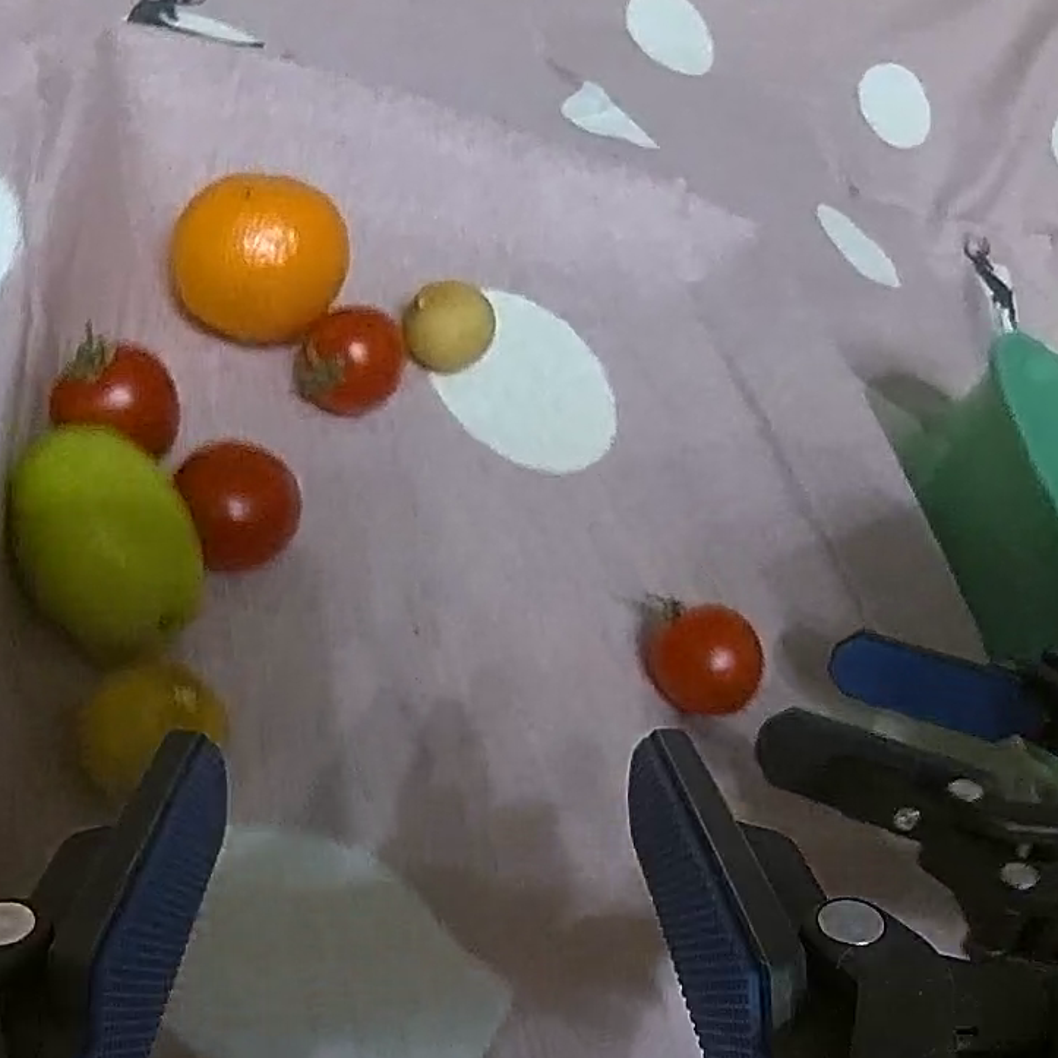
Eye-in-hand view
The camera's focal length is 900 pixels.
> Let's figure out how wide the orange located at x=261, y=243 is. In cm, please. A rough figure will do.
5 cm
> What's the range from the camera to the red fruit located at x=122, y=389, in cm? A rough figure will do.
18 cm
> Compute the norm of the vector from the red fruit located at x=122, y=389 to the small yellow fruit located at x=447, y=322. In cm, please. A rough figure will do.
10 cm
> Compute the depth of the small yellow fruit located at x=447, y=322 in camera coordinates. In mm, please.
250 mm
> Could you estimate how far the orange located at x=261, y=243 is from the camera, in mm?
211 mm
